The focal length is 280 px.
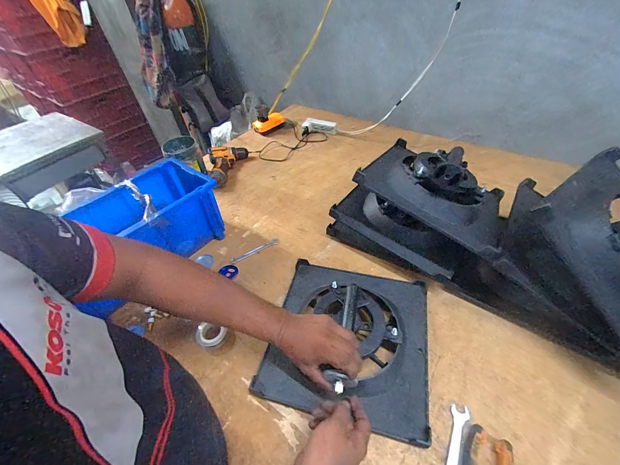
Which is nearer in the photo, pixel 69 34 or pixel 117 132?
pixel 69 34

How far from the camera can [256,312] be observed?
1.386 ft

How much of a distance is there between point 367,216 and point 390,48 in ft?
2.556

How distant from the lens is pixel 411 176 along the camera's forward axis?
56.6 cm

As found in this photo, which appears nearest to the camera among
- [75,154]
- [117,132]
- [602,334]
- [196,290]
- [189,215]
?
[196,290]

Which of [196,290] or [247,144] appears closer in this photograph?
[196,290]

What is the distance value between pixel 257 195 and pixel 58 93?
1959 mm

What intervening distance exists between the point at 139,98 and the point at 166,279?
2.143m

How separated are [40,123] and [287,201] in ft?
5.293

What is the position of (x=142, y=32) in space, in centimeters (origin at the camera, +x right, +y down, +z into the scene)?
(-80.3, -95.6, 131.7)

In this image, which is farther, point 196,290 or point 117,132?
point 117,132

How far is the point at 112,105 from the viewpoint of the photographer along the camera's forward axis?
6.703 ft

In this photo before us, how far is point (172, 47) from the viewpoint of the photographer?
1322mm

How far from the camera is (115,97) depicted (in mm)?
1981

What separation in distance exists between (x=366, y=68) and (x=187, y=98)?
0.876 meters

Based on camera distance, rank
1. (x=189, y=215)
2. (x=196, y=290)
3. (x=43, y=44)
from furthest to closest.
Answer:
(x=43, y=44) > (x=189, y=215) > (x=196, y=290)

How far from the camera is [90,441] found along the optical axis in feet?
0.678

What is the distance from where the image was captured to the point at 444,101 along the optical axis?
1011 millimetres

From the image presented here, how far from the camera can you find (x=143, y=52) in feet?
4.730

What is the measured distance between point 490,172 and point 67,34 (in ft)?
8.427

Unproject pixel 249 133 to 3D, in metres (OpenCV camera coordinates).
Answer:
(-0.268, -0.437, 1.213)

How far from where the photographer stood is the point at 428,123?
3.521 ft

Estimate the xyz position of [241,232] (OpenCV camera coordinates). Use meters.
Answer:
(-0.199, -0.001, 0.791)
